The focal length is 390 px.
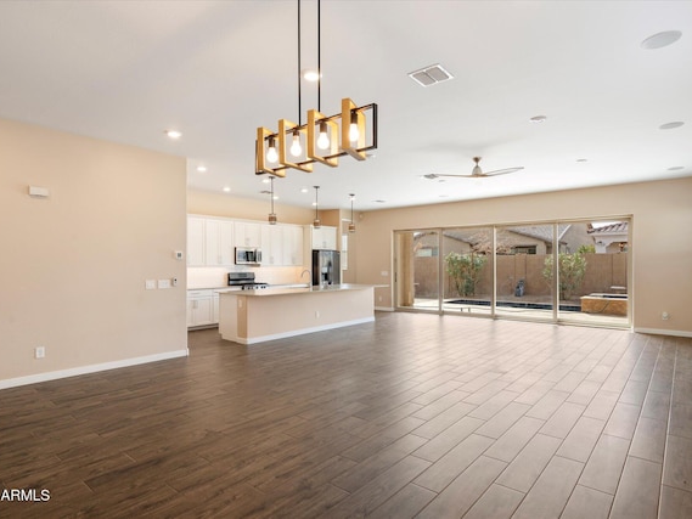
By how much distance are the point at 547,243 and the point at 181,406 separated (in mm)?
8342

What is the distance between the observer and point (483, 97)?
3801 millimetres

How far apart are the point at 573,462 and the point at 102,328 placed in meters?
5.32

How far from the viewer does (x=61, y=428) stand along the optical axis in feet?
10.8

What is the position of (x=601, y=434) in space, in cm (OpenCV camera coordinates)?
(203, 139, 306)

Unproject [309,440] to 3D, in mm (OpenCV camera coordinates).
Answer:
(-279, 1394, 2995)

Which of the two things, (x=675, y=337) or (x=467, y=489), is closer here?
(x=467, y=489)

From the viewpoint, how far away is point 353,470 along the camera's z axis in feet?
8.33

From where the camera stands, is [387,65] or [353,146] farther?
[387,65]

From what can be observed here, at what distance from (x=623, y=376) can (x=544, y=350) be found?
1.38 metres

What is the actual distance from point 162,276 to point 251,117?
2.76m

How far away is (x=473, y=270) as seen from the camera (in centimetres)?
1013

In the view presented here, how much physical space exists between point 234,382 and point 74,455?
1.81 m

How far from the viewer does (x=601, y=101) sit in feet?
12.6

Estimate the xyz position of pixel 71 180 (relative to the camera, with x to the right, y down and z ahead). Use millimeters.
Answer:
(-3411, -982, 4878)

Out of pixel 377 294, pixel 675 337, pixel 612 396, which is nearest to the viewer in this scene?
pixel 612 396

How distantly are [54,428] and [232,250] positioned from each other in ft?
19.2

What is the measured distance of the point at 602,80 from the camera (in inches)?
135

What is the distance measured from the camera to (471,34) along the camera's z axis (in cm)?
275

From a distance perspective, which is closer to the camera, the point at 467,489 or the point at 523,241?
the point at 467,489

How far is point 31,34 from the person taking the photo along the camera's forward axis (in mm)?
2810

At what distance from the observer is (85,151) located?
4994mm

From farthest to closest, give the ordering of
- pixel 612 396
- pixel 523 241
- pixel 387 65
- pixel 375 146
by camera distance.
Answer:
pixel 523 241, pixel 612 396, pixel 387 65, pixel 375 146
